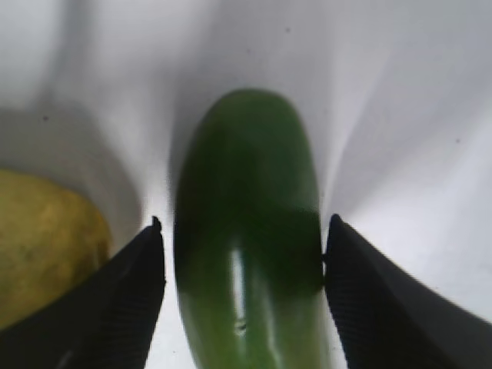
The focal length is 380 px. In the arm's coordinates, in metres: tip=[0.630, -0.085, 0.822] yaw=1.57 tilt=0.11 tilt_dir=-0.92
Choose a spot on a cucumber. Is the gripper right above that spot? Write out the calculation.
Cucumber: pixel (247, 191)
Spot straight below the gripper: (244, 249)
Offset right in the image ≈ 0.001 m
Offset up in the image ≈ 0.023 m
Image right, in the arm's axes = (cos(yaw), sin(yaw)) = (cos(1.57), sin(1.57)) = (0.001, 1.000)
Image up, in the arm's axes = (-sin(yaw), cos(yaw)) = (-1.000, 0.001)
Move = offset right × image right + offset up × image up = 0.001 × (0.001, 1.000) + 0.023 × (-1.000, 0.001) = (-0.023, 0.001) m
Target = tip + move = (0.630, -0.085) + (-0.023, 0.001) = (0.607, -0.084) m
Length of the move = √((-0.023)² + 0.001²) = 0.023 m
Lined up (within 0.02 m)? 0.023 ≥ 0.02, so no
